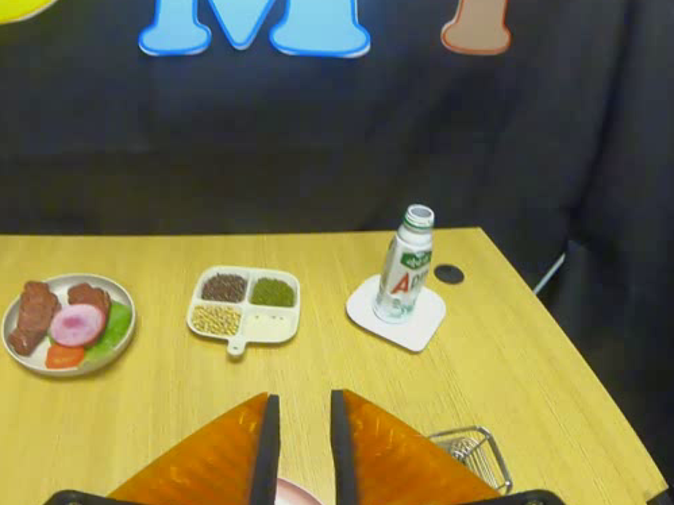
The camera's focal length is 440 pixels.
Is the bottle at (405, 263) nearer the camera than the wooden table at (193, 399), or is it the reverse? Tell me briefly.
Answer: The wooden table, I think.
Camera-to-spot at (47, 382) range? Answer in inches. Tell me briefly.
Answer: 16.9 in.
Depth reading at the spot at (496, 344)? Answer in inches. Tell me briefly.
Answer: Around 24.6 in.
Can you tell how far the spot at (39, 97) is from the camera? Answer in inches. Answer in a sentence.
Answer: That's 19.8 in.
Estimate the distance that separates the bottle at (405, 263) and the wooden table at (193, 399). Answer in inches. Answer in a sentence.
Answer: That's roughly 13.0 in.
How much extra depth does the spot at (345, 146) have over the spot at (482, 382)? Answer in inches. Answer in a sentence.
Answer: My estimate is 5.4 in.
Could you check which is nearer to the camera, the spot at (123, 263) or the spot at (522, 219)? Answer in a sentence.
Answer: It's the spot at (123, 263).
